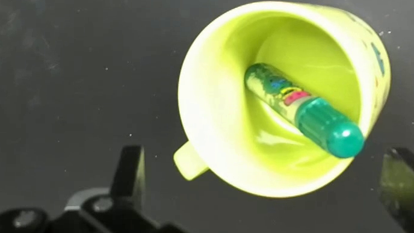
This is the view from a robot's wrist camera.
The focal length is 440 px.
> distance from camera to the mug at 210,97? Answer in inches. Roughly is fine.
approximately 9 in
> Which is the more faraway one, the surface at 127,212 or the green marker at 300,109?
the green marker at 300,109
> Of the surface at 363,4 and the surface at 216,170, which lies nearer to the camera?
the surface at 216,170
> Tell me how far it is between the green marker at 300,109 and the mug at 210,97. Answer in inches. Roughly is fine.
approximately 2 in
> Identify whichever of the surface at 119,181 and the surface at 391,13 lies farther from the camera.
the surface at 391,13
